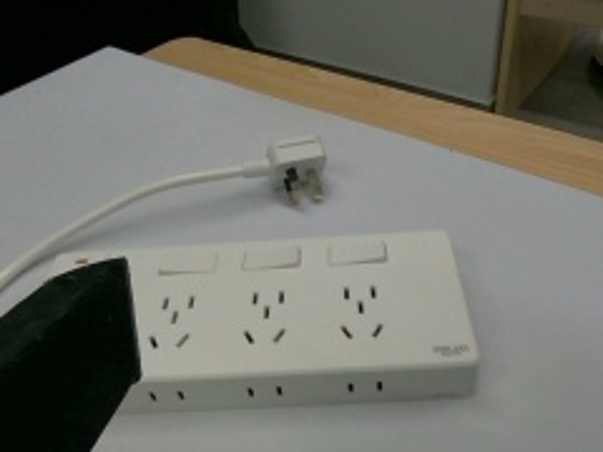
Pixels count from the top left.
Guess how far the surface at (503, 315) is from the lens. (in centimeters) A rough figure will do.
approx. 27 centimeters
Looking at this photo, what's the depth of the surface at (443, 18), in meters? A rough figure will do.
approx. 1.42 meters
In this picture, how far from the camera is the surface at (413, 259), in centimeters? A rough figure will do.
approx. 27 centimeters
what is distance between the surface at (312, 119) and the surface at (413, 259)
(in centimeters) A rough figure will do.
approx. 20 centimeters
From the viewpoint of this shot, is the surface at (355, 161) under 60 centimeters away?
yep
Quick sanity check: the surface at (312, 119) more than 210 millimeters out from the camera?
yep
